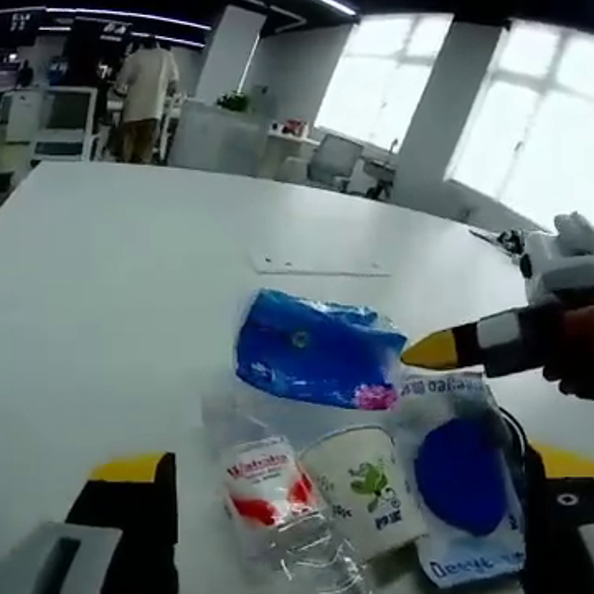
17 cm: is the blue packet located at column 304, row 350 wider than that?
[A] No
[B] Yes
[A] No
Can you tell how far the thin white strip located at column 348, row 9 is from the camera?
[A] 606.1 cm
[B] 330.2 cm
[B] 330.2 cm
